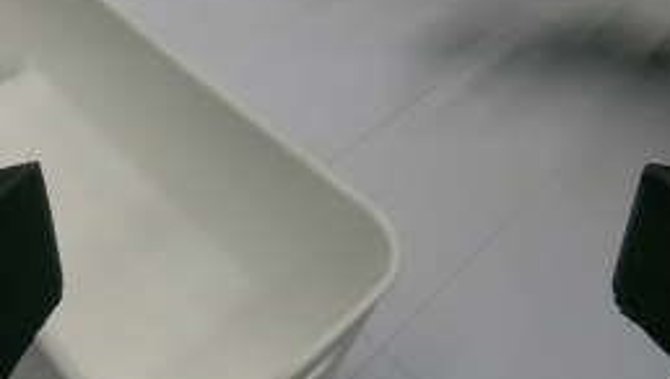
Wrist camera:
The point at (x=6, y=157) lies at roughly eleven inches from the camera.
The vector from the point at (x=203, y=245) to the point at (x=575, y=3) has a length of fifteen inches.
Checking the point at (x=302, y=63) against the point at (x=22, y=297), the farther from the camera turns out to be the point at (x=302, y=63).
The picture puts the point at (x=222, y=180) at a depth of nine inches.
As far as I can tell, the point at (x=203, y=245) is ten inches from the camera.
